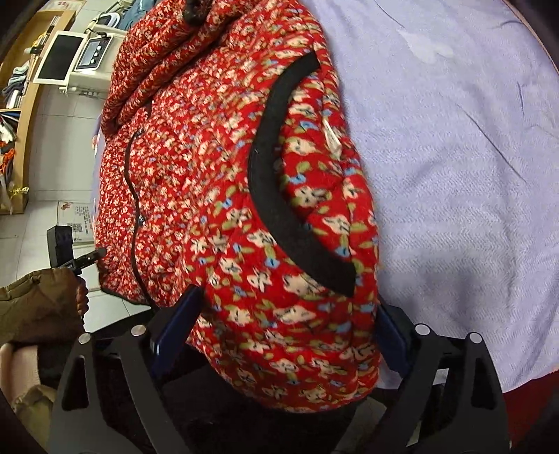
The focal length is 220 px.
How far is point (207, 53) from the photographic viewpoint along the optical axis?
16.9 centimetres

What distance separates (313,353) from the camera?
0.087 meters

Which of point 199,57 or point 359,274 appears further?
point 199,57

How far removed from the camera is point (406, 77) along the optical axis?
0.086 meters

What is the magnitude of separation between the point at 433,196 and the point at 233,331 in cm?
12.4

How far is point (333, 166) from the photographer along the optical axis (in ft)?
0.301

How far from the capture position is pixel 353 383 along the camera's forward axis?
8.5 centimetres

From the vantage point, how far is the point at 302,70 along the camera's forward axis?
0.097 m

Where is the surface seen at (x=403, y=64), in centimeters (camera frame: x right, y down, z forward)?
(7.6, -10.0, 8.6)

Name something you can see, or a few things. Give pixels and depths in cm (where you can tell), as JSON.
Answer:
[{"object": "lavender cloth", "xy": [454, 174], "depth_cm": 8.0}, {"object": "tan sleeve", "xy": [35, 300]}]

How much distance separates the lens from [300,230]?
8.4 cm

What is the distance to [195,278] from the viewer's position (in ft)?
0.373

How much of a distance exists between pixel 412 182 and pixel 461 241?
41mm

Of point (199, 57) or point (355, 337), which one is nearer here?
point (355, 337)

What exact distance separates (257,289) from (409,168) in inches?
3.83

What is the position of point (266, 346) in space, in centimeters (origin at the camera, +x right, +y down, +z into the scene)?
(-0.6, 5.8, 9.3)

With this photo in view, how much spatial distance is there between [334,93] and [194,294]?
132mm
